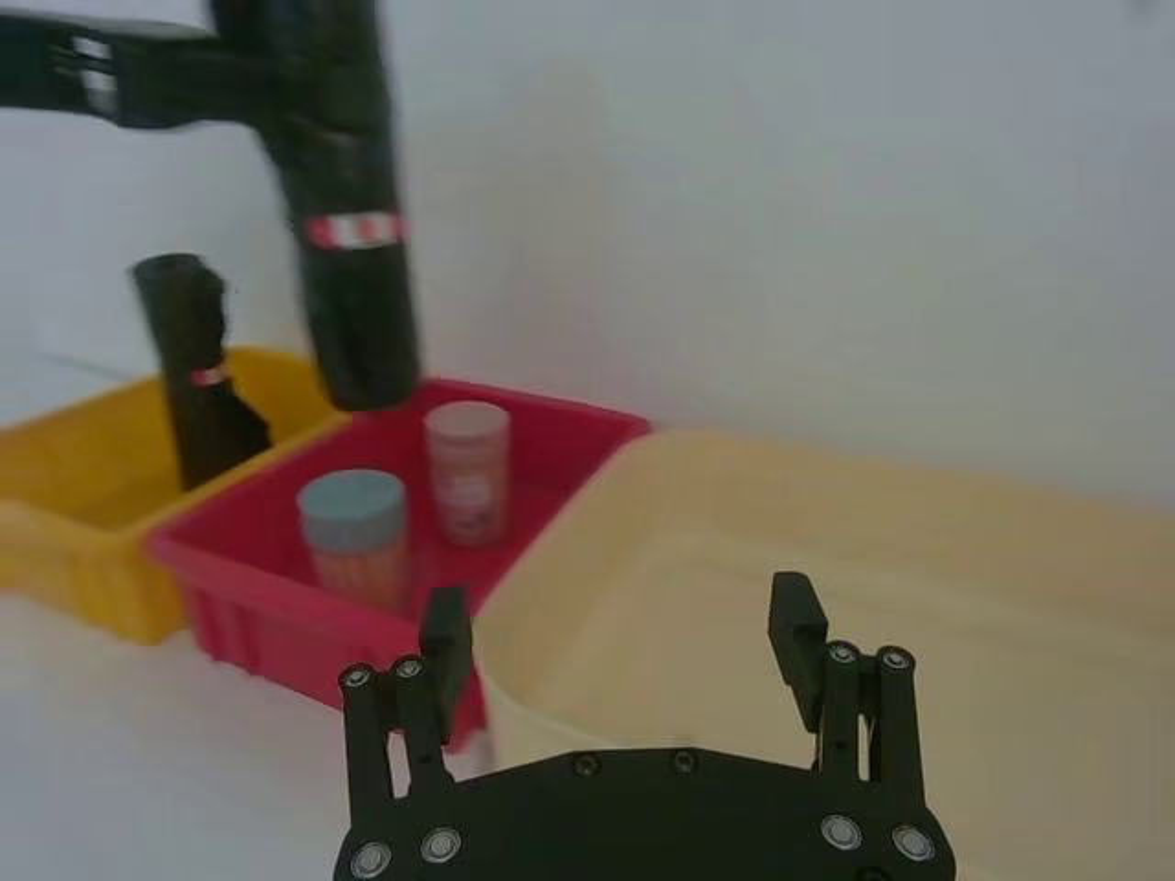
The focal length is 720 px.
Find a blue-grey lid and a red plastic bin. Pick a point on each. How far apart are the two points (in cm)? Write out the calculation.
Blue-grey lid: pixel (353, 509), depth ≈ 34.1 cm
Red plastic bin: pixel (300, 619), depth ≈ 30.2 cm
Difference in the image plane ≈ 4.4 cm
Depth difference = 34.1 − 30.2 = 3.9 cm
Total distance = √(difference in the image plane² + depth difference²) = √(4.4² + 3.9²) = 5.9 cm
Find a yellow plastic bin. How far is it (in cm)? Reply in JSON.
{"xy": [87, 468], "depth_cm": 48.2}
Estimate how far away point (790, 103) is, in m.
0.379
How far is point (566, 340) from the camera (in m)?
0.493
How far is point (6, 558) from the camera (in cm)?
38.7
